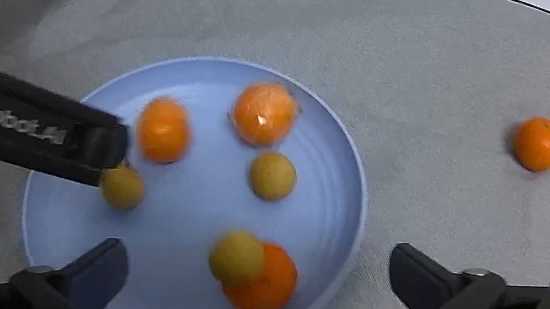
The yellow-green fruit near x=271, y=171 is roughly 2.7cm across.
